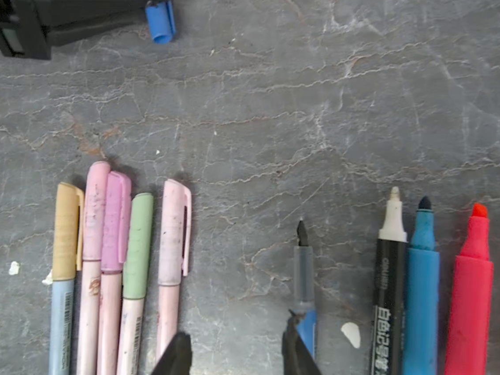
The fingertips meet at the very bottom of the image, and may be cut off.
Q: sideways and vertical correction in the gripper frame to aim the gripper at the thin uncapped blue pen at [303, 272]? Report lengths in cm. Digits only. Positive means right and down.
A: (4.0, 2.9)
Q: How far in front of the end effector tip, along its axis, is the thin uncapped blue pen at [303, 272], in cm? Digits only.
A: 6.6
